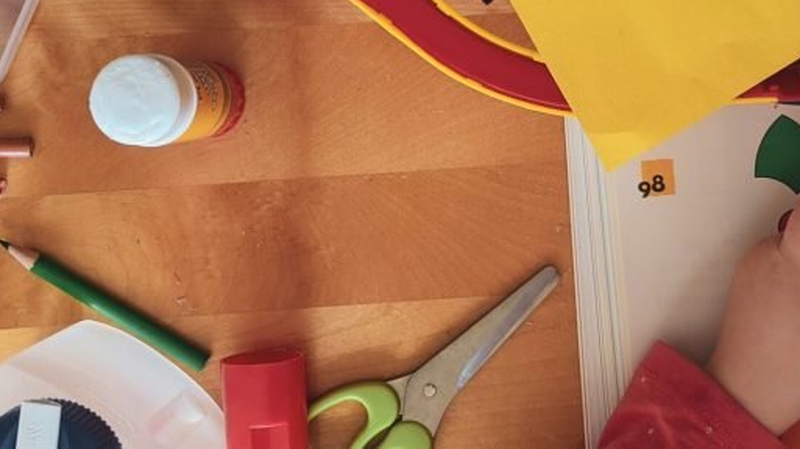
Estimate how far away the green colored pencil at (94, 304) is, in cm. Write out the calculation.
Opposite edges: (0, 240), (207, 365)
Physical span across the view ≈ 10.0 cm
Span in the image = √((207 − 0)² + (365 − 240)²) = 242 px
Focal length ≈ 1080 px
Distance = focal length × physical span ÷ span in the image = 1080 × 10.0 ÷ 242 = 44.6 cm
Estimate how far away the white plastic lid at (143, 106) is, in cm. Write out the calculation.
Opposite edges: (87, 100), (197, 100)
Physical span across the view ≈ 3.9 cm
Span in the image = 197 − 87 = 110 px
Distance = focal length × physical span ÷ span in the image = 1080 × 3.9 ÷ 110 = 38.3 cm
